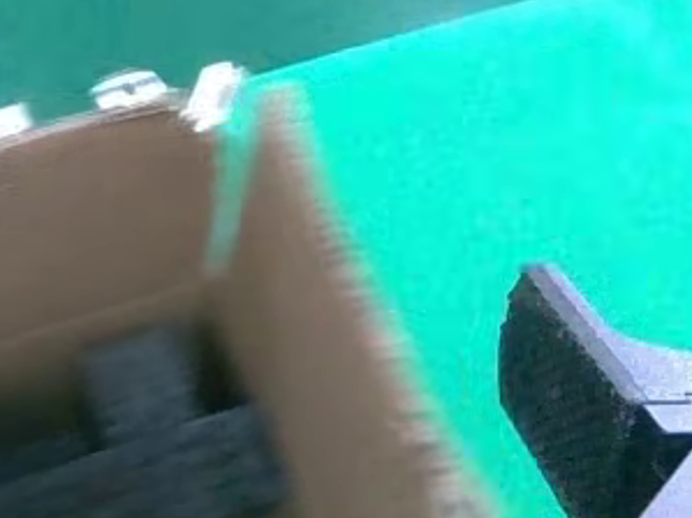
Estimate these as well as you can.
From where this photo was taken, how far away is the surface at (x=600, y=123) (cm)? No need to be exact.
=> 55 cm from the camera.
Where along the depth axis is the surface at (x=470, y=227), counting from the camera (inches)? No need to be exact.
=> 20 in, roughly.
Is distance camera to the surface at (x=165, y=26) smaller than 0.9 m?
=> yes
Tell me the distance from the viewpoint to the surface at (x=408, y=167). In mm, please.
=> Somewhere near 518 mm.
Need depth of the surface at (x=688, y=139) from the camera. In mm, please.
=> The depth is 558 mm.
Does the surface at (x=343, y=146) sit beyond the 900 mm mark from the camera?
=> no
